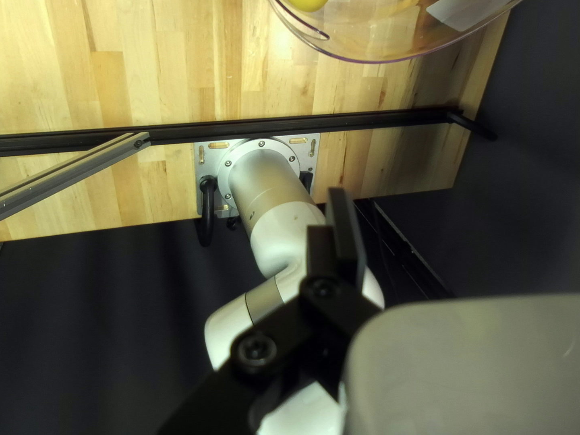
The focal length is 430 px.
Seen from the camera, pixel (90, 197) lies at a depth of 58.7cm.
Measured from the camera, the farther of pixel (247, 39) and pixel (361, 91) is pixel (361, 91).
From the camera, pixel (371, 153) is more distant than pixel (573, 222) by 10.2cm.
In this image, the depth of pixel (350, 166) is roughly 69.4cm.
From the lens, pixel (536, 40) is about 61.2cm away.
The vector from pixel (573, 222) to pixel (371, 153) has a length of 29.8cm.
